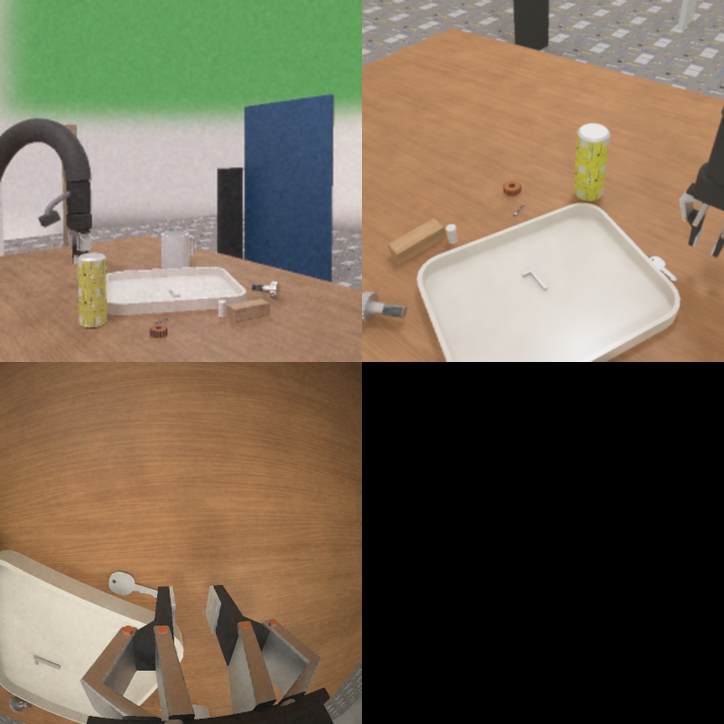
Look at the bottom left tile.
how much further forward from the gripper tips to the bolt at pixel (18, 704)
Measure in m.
0.037 meters
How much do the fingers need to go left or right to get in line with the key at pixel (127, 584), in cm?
4.9 centimeters left
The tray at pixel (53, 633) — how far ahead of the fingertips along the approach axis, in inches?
2.3 inches
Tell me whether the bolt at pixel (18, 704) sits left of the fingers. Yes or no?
Yes
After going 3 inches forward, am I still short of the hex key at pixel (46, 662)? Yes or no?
No
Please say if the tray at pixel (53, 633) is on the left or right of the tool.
Left
